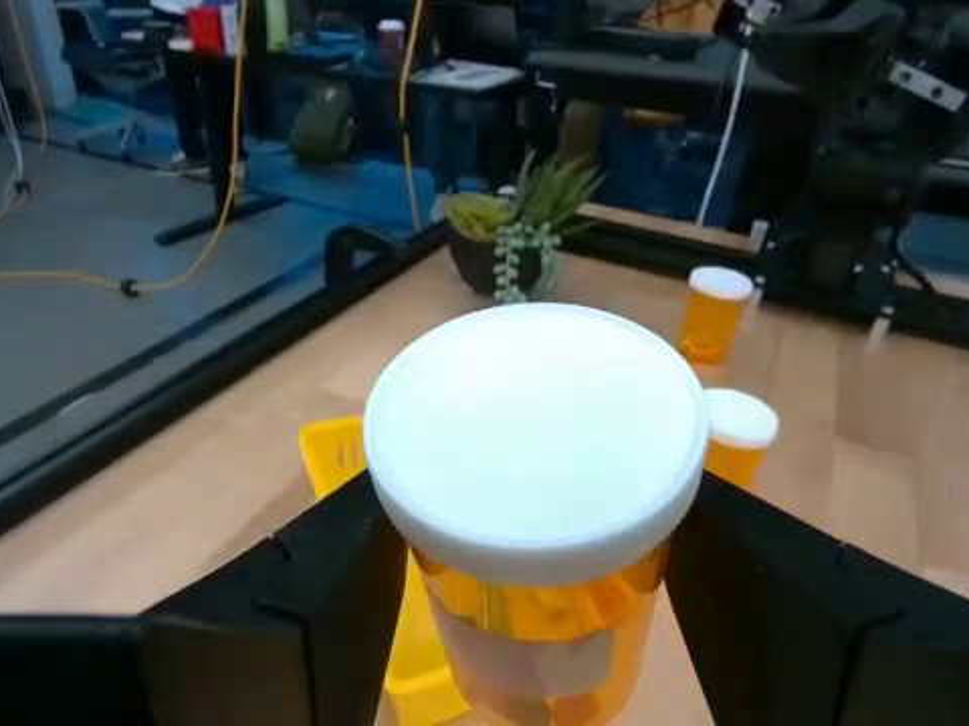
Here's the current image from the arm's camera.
Query: For my lab report, what is the width of the white cap at [535, 420] in mm? Number only.
Result: 41
Query: Which object has the greater depth, the yellow basket or the white cap at [535, 420]?
Result: yellow basket
